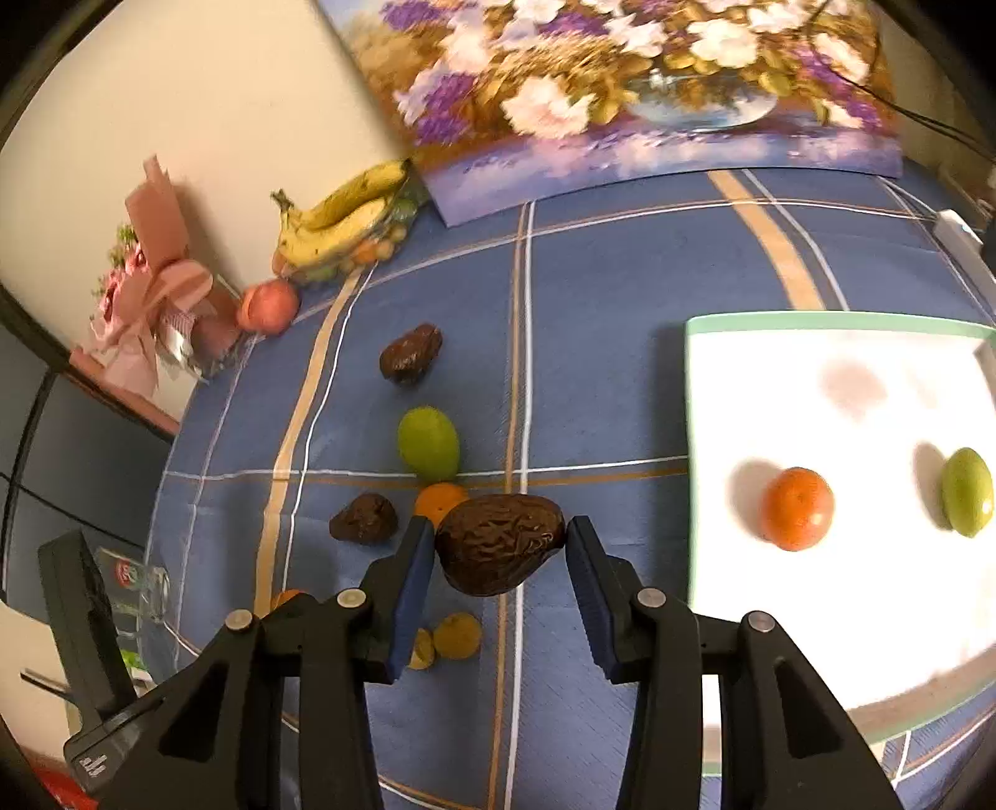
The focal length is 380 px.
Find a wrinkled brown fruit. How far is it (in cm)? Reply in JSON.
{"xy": [500, 543], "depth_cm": 11.2}
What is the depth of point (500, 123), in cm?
27.9
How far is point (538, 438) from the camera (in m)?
0.22
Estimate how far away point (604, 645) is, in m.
0.07
